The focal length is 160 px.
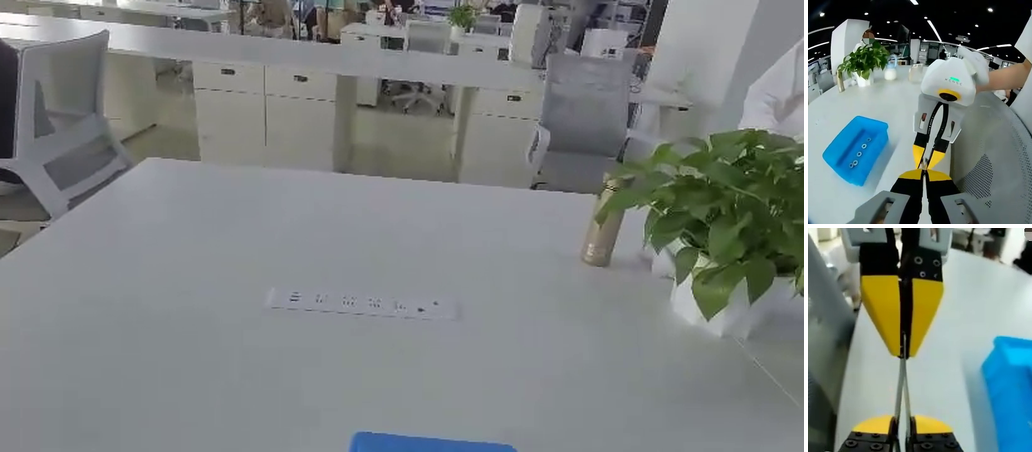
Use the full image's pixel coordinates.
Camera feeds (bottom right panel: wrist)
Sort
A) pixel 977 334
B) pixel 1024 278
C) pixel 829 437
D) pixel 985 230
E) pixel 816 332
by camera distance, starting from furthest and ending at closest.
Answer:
pixel 985 230 > pixel 1024 278 > pixel 977 334 > pixel 816 332 > pixel 829 437

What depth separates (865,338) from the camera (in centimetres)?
20.9

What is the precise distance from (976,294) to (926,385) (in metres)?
0.275

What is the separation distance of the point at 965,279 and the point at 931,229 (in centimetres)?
34.7

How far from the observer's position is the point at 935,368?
20.2cm

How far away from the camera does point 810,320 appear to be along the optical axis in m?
0.161

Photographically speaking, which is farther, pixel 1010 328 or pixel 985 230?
pixel 985 230

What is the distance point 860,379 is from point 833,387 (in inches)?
1.66

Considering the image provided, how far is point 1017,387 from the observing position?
14.0cm

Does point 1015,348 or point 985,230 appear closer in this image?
point 1015,348

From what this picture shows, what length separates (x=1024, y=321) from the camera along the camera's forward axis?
340mm

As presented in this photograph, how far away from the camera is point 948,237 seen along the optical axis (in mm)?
98

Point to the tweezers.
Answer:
[902,387]

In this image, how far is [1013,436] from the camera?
125 millimetres

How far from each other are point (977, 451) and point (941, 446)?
0.110 m

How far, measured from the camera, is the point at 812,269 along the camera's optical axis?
155 millimetres

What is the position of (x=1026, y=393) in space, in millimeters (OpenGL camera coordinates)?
(160, -79, -195)

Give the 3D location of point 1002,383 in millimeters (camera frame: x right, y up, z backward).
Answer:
(95, -49, -165)
